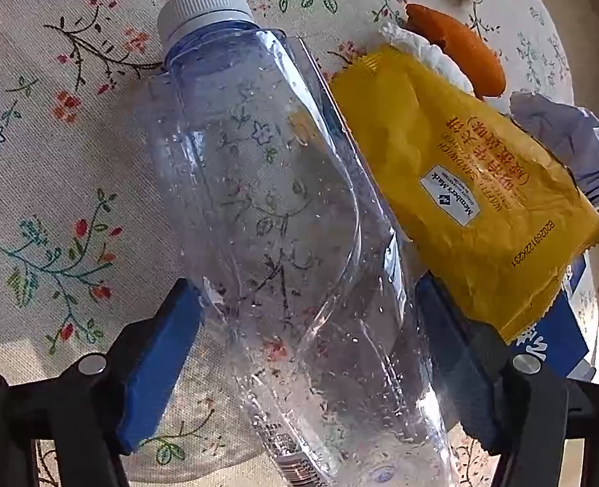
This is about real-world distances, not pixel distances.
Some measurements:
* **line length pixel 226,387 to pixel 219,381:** 0.4 cm
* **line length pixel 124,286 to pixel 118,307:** 0.8 cm
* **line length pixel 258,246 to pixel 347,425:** 6.0 cm
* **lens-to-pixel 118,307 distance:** 12.3 cm
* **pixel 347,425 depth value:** 10.9 cm
